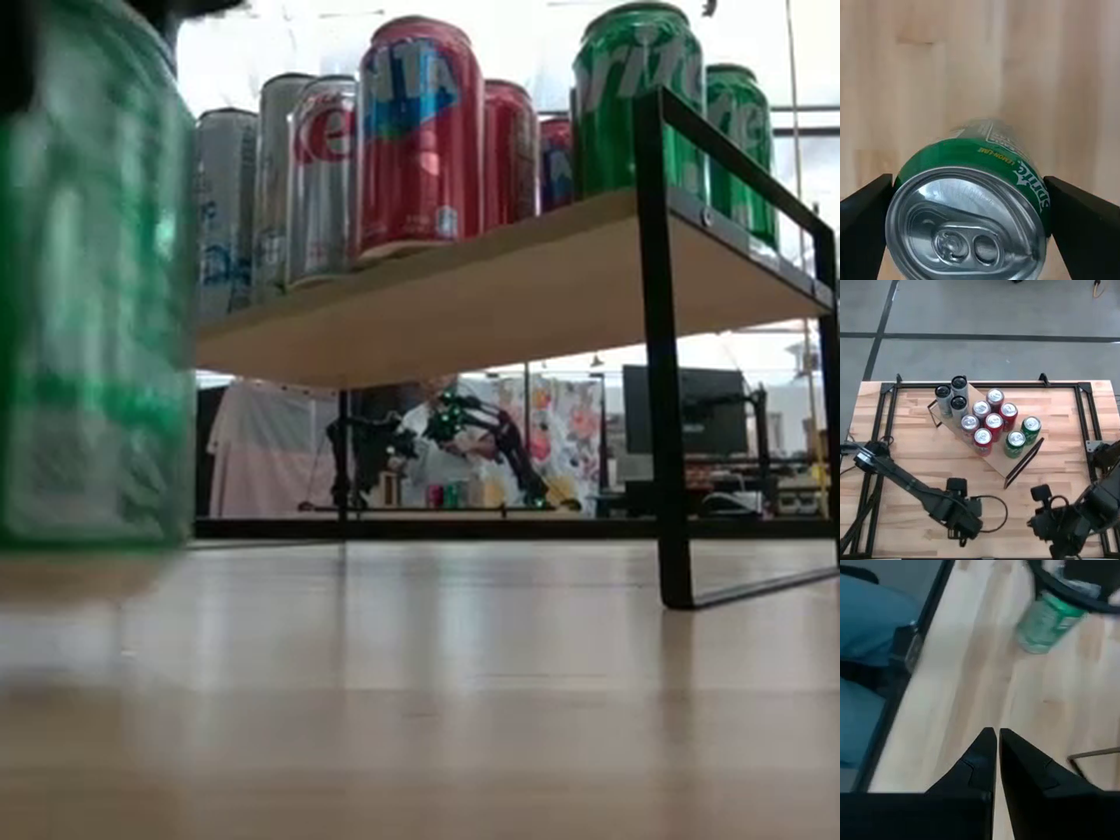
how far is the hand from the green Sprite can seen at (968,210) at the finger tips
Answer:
Close to 2.7cm.
